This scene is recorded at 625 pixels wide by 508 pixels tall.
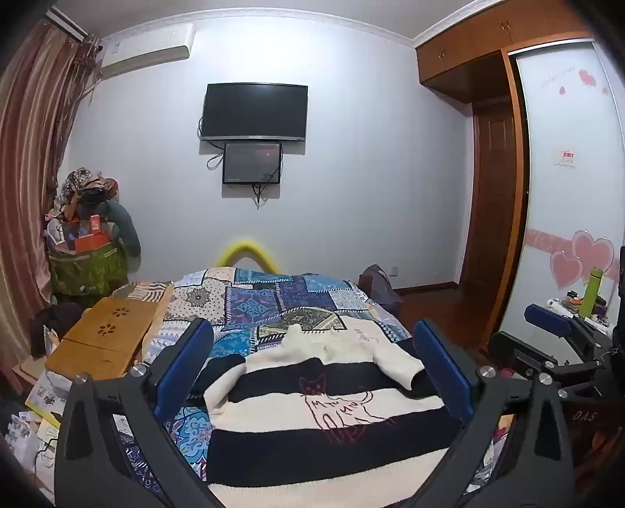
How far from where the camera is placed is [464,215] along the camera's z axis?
2165mm

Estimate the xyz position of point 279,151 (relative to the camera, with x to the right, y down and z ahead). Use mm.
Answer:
(-230, -687, 1527)

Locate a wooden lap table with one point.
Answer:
[106, 336]

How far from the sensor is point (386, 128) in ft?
5.719

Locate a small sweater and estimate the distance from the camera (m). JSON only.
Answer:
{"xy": [313, 422], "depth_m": 0.296}

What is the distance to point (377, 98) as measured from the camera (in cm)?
165.1

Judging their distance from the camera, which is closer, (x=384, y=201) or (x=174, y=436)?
(x=174, y=436)

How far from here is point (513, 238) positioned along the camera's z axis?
3.403 ft

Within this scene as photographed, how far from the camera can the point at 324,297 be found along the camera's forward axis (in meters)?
0.933

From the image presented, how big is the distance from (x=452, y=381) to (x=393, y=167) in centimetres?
203.1

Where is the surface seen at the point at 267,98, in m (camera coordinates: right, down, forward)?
(-0.323, -1.078, 1.407)

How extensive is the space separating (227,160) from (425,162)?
1.680 m

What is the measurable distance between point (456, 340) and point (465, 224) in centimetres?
131.5

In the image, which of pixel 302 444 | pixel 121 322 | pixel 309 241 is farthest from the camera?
pixel 309 241

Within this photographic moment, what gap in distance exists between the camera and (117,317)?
26.03 inches

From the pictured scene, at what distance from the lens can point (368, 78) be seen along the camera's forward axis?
62.35 inches

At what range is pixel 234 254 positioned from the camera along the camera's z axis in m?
1.688

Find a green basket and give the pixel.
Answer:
(90, 270)

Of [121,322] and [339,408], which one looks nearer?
[339,408]

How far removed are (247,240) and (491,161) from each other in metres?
2.309
